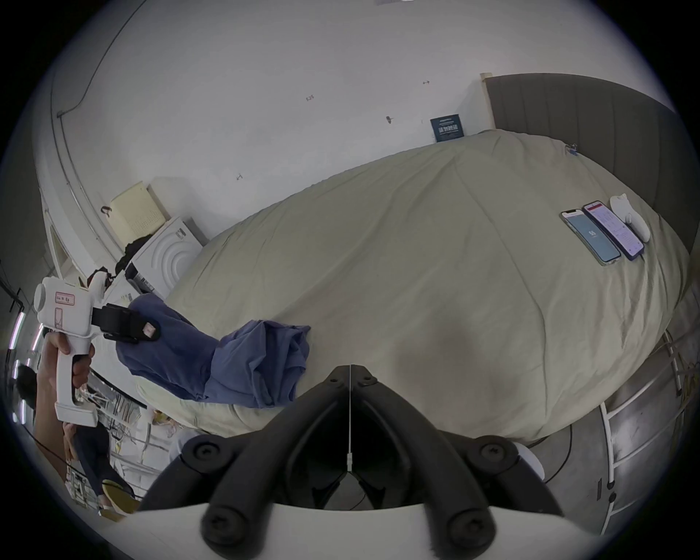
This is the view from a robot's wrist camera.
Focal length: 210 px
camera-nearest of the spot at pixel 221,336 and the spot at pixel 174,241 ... spot at pixel 221,336
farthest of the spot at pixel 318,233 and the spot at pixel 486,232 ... spot at pixel 318,233
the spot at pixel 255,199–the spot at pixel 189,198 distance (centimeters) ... 62.3
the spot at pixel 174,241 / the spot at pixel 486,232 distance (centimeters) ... 171.9
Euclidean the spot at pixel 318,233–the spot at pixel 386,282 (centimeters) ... 28.9
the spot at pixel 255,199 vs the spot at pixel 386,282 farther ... spot at pixel 255,199
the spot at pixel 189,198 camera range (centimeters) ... 121.1
